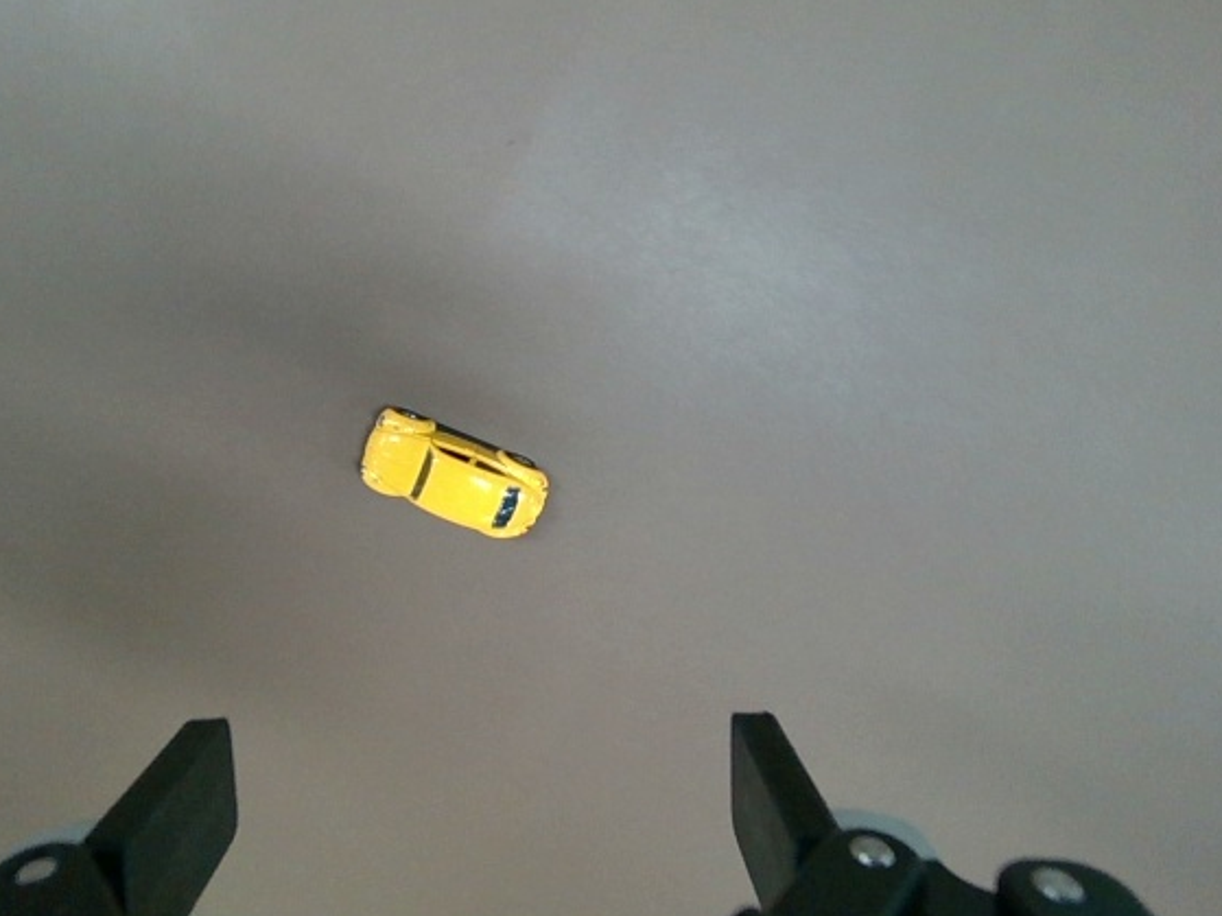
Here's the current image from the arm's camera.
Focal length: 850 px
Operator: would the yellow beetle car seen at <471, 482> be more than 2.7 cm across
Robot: yes
